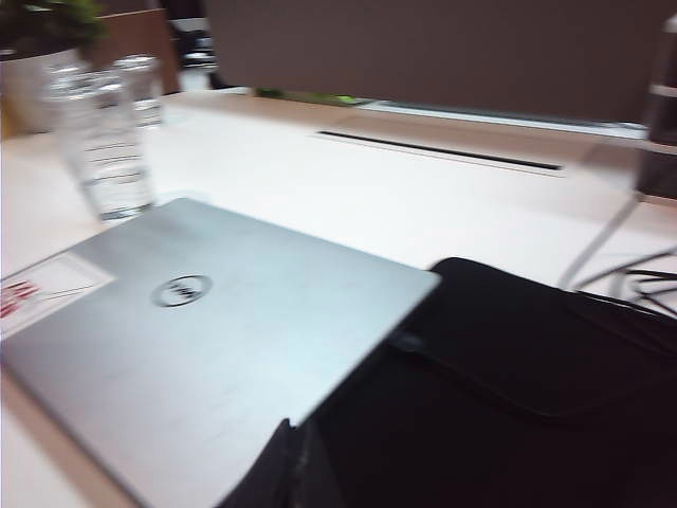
Estimate the true distance between the desk at <349, 201> and the black mat at <508, 402>.
A) 59.9 cm
B) 227.1 cm
C) 116.7 cm
D) 30.8 cm
D
The spot at <616, 210> is how far from the camera?
A) 45.1 cm
B) 75.8 cm
C) 15.9 cm
D) 26.8 cm
A
please estimate depth for the laptop at <213, 339>
A) 31.4 cm
B) 17.7 cm
A
Give me the range from the camera to the cup at <102, 142>.
A) 49.0 cm
B) 183.0 cm
C) 353.9 cm
D) 94.7 cm
A
Please tell me the depth of the black mat at <508, 402> as seen from the camera.
A) 13.0 cm
B) 6.4 cm
C) 26.3 cm
C
